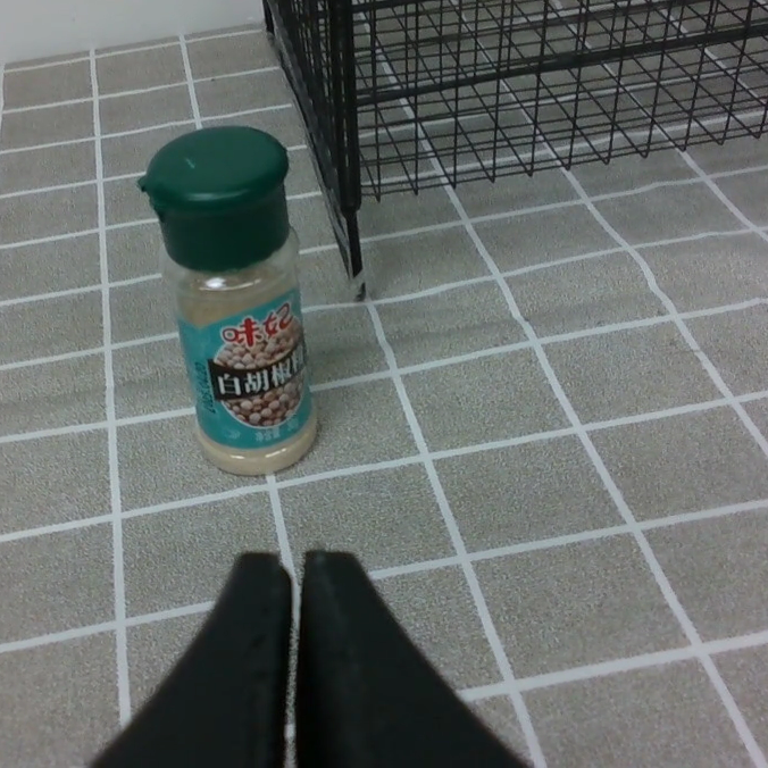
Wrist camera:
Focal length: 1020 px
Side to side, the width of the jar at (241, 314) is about 34 mm.
